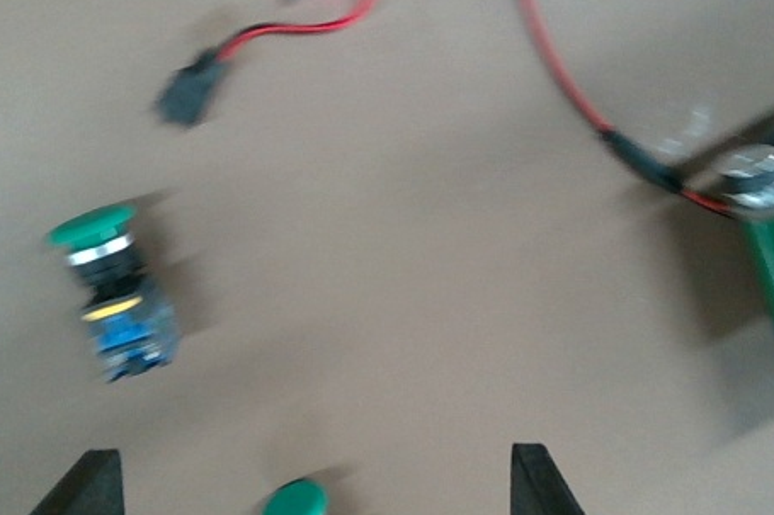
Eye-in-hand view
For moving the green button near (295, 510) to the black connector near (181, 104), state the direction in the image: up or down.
up
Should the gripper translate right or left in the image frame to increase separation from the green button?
right
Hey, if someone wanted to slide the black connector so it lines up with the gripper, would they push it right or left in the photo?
right
